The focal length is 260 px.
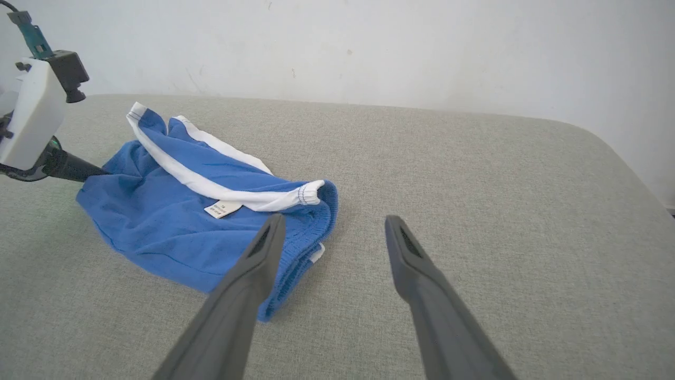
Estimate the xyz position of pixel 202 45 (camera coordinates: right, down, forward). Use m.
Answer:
(-0.297, -0.319, 0.569)

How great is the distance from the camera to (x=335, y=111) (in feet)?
1.420

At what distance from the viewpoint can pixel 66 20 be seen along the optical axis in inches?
22.47

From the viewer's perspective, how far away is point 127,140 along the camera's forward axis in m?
0.367

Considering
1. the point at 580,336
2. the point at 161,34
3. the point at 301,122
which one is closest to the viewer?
the point at 580,336

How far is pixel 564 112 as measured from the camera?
534 mm

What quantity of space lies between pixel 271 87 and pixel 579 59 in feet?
2.050

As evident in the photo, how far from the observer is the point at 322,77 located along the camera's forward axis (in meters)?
0.577

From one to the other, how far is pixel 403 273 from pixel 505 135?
0.393 meters

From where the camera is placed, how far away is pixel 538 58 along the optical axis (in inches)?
18.56

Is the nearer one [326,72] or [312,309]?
[312,309]

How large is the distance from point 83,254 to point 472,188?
411 millimetres

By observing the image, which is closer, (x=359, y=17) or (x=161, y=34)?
(x=359, y=17)

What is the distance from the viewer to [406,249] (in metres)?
0.089

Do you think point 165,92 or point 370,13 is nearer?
point 370,13

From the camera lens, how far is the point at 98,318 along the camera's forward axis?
0.212 metres

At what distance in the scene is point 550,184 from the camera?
0.305 meters

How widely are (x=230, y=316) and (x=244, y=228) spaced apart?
6.39 inches

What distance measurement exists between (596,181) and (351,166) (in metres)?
0.310

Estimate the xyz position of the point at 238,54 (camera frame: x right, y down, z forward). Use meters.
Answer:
(-0.216, -0.298, 0.571)

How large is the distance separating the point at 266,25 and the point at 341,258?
1.653 ft

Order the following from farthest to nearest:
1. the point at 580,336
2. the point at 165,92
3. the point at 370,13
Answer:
1. the point at 165,92
2. the point at 370,13
3. the point at 580,336

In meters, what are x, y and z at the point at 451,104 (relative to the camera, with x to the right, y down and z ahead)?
(0.255, -0.186, 0.571)
